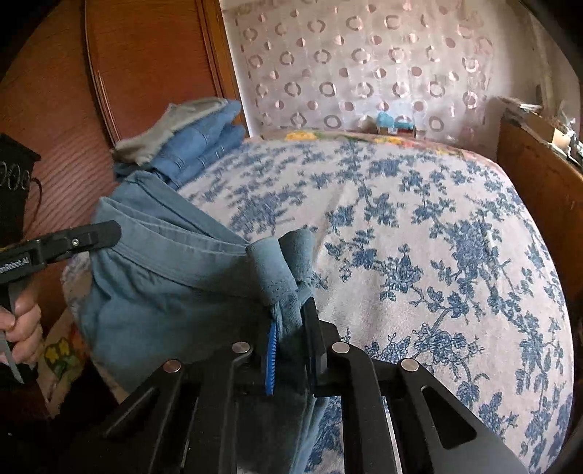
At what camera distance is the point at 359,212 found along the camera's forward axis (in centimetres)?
22.2

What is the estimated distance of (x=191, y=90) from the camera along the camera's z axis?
0.845 metres

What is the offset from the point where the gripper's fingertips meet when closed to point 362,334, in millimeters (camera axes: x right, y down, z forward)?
(45, 15, 3)

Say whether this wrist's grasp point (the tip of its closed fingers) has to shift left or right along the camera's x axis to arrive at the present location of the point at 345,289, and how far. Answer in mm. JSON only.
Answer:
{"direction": "right", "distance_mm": 39}

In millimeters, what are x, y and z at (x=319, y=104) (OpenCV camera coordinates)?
(271, -1279, 1677)

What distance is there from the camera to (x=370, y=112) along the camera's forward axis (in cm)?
156.4

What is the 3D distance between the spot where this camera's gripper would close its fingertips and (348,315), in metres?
0.041

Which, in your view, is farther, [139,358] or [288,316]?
[139,358]

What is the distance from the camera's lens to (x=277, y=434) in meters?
0.087

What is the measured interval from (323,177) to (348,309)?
200 mm

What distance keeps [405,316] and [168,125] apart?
1.436ft

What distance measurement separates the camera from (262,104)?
73.17 inches

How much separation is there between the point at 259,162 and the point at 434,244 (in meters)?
0.300

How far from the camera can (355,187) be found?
0.854 ft

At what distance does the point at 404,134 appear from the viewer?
1407mm

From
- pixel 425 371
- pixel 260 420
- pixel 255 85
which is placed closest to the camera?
pixel 425 371

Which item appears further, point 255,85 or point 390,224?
point 255,85

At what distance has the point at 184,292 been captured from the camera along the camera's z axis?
0.500 feet

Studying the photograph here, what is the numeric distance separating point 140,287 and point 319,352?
14.5 centimetres

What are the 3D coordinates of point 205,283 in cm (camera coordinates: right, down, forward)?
(-5.8, 2.2, 15.2)

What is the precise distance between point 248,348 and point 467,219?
24.1 centimetres

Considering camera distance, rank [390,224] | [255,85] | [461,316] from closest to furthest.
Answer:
[461,316] < [390,224] < [255,85]

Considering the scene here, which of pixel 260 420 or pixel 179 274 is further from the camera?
pixel 179 274

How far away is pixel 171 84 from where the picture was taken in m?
0.735

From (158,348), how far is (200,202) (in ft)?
0.692

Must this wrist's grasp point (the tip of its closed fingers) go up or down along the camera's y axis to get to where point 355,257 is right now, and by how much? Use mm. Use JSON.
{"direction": "up", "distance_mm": 32}

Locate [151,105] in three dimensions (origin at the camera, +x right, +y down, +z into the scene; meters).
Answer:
(-0.580, -0.621, 0.692)
